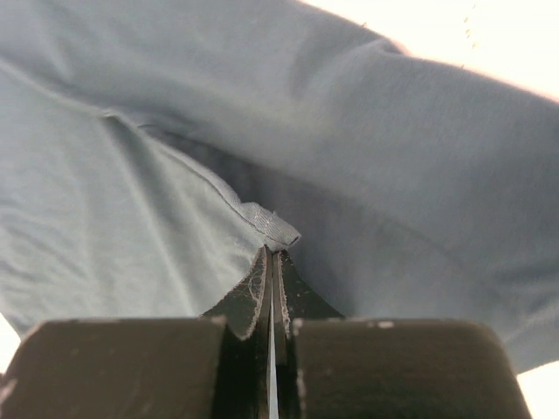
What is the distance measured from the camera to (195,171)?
203 millimetres

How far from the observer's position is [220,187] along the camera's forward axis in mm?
190

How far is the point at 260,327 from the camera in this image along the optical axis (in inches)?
2.77

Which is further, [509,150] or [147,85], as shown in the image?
[147,85]

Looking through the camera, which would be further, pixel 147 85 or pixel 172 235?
pixel 172 235

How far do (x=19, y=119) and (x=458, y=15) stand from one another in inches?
11.40

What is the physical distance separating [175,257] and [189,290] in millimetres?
24

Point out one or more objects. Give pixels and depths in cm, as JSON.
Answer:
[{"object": "stitched hem", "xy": [275, 229], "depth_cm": 15.1}]

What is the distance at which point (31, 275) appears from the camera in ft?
0.977

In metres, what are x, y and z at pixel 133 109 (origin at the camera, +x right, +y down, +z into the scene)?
(-0.088, -0.061, 0.207)

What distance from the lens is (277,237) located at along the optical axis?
14.9 cm

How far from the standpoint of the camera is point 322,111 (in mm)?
160

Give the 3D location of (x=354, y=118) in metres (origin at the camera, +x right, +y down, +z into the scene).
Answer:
(0.035, -0.042, 0.156)

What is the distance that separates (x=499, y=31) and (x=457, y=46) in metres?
0.016

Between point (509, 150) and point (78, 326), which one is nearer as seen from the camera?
point (78, 326)

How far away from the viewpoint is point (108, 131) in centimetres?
22.1

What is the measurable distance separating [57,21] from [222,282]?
0.649 feet

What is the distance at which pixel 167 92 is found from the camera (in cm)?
19.7
